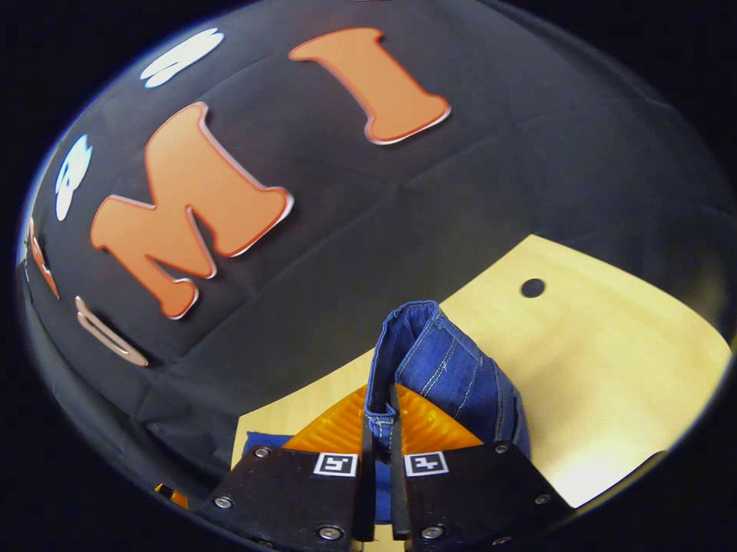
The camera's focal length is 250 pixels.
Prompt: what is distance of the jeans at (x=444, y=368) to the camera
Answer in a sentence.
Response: The depth at the jeans at (x=444, y=368) is 5.7 inches.

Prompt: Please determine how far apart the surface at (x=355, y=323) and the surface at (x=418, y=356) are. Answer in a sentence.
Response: In the real scene, the surface at (x=355, y=323) and the surface at (x=418, y=356) are separated by 12.8 inches, point to point.

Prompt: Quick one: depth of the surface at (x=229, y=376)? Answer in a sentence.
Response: Measured from the camera, the surface at (x=229, y=376) is 19.1 inches away.

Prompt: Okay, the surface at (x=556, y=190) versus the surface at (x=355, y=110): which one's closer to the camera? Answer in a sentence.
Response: In this photo, of the surface at (x=556, y=190) and the surface at (x=355, y=110), the one closer to the camera is the surface at (x=355, y=110).

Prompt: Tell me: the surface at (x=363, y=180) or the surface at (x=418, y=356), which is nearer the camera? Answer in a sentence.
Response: Looking at the surface at (x=363, y=180) and the surface at (x=418, y=356), what sits nearer the lens is the surface at (x=418, y=356).

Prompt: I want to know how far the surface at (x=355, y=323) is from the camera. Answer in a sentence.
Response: The estimated depth of the surface at (x=355, y=323) from the camera is 18.5 inches.

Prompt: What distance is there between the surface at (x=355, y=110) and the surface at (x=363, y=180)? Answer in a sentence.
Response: The direct distance between the surface at (x=355, y=110) and the surface at (x=363, y=180) works out to 5.2 inches.

